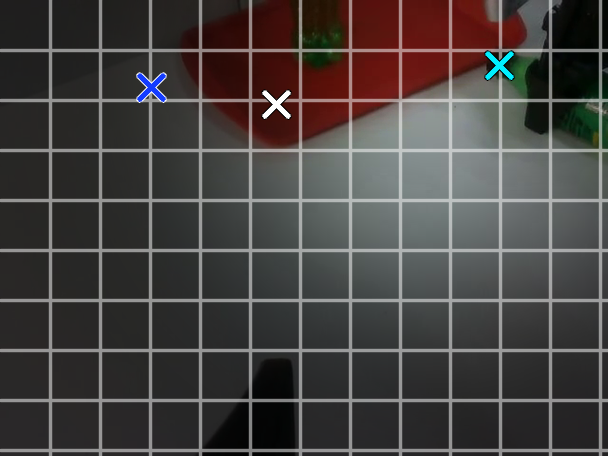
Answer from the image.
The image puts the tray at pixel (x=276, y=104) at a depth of 25.5 in.
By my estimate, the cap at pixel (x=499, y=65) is 23.9 in from the camera.
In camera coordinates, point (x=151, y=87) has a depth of 27.2 in.
